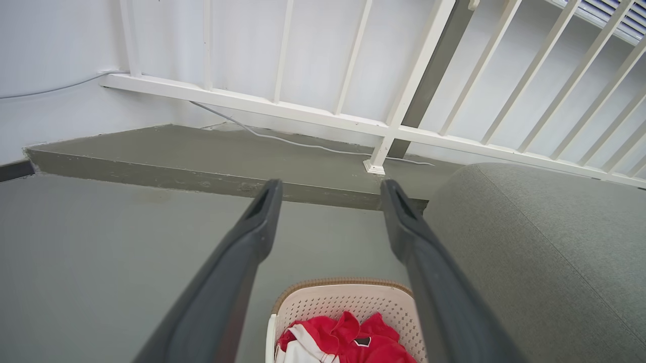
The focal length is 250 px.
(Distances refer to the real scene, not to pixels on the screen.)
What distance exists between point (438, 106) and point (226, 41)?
2.768 feet

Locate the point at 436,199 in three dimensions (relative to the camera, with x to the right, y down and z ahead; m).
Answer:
(0.307, 0.069, 0.665)

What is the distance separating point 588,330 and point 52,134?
3.833 feet

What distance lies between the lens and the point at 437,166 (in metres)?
1.092

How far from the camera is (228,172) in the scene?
718mm

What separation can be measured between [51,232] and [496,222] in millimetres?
956

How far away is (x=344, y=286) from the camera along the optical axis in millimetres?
453

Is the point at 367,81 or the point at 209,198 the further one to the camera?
the point at 367,81

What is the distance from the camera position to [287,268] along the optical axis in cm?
60.0

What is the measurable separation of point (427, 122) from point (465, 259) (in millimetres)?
676

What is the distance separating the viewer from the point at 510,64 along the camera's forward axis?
0.894m

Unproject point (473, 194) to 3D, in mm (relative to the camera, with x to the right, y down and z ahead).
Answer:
(343, 48, 556)

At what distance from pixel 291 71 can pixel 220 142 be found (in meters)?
0.366

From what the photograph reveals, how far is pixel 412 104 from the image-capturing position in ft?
3.248

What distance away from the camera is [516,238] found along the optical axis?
0.446 metres

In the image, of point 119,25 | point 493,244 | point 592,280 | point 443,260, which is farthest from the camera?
point 119,25

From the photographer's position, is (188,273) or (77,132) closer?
(188,273)

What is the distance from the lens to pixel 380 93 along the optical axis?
39.55 inches

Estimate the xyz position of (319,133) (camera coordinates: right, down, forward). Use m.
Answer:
(-0.014, -0.171, 1.042)

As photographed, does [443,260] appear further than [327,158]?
No

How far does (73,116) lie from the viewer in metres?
0.626

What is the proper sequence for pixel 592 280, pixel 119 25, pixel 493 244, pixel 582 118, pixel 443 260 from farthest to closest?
pixel 582 118 > pixel 119 25 > pixel 493 244 > pixel 592 280 > pixel 443 260

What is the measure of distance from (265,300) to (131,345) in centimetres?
24.2
